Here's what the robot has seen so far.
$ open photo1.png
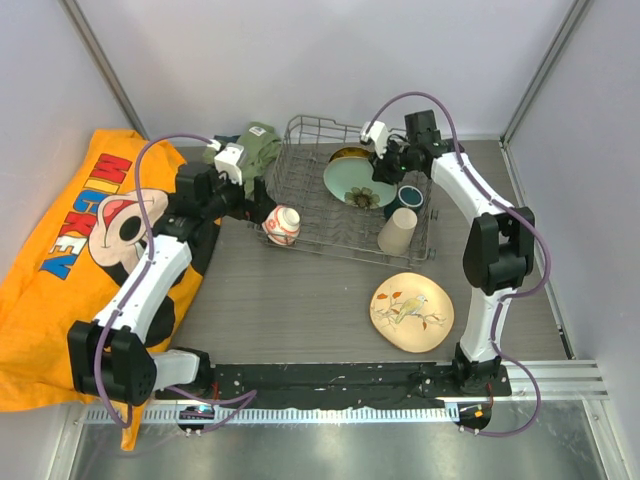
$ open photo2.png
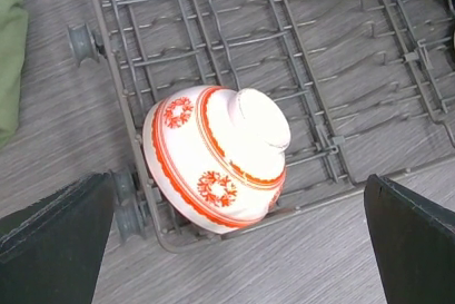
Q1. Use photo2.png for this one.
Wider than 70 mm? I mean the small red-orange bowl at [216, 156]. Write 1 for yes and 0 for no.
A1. 1

